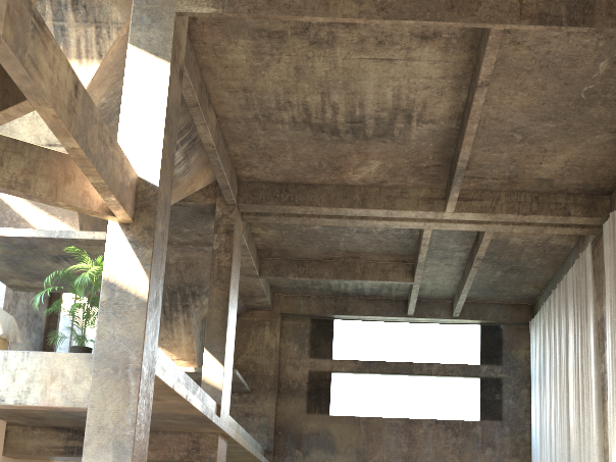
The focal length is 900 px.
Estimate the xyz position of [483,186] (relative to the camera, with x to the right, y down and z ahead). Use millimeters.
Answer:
(3798, -964, 19341)

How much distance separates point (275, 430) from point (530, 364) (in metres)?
8.28

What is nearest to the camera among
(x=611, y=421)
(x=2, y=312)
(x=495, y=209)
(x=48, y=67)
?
(x=48, y=67)

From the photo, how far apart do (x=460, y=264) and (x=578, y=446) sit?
645cm

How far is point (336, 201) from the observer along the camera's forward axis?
64.6 ft

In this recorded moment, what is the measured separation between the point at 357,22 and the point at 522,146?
5.88 metres

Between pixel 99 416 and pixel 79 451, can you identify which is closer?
pixel 99 416

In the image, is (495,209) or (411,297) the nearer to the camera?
(495,209)

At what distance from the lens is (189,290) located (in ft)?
80.0

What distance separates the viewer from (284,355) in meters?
28.2

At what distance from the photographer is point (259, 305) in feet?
91.3

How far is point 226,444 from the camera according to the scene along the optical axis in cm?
1911

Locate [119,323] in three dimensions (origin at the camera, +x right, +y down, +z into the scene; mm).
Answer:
(-2366, 1180, 11440)

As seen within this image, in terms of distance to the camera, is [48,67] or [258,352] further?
[258,352]

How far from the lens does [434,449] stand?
26920 millimetres

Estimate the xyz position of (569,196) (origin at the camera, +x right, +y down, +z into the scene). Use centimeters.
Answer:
(571, -76, 1941)

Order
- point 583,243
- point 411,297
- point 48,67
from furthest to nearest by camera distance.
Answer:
point 411,297, point 583,243, point 48,67

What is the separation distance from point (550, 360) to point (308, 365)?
7.82 meters

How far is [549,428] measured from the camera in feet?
76.6

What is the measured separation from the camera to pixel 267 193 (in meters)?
19.8

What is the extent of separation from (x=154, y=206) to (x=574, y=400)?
12.9 metres

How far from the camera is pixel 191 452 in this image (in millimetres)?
18018

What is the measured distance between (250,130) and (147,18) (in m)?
4.88
